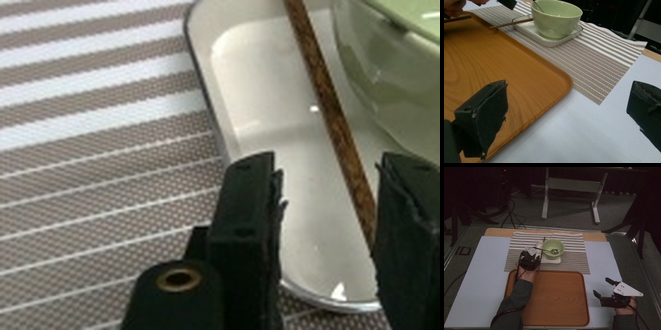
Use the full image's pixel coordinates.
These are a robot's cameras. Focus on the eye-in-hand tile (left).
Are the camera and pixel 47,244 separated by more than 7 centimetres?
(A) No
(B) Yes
(B)
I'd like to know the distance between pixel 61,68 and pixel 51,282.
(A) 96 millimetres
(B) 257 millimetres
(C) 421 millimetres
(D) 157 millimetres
(A)
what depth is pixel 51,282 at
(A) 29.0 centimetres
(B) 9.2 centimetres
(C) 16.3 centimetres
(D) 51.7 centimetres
(C)
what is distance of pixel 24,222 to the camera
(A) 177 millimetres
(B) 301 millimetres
(A)
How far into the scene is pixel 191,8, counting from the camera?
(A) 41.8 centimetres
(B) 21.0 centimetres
(B)
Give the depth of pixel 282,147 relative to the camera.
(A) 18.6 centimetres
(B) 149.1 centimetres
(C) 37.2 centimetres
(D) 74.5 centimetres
(A)
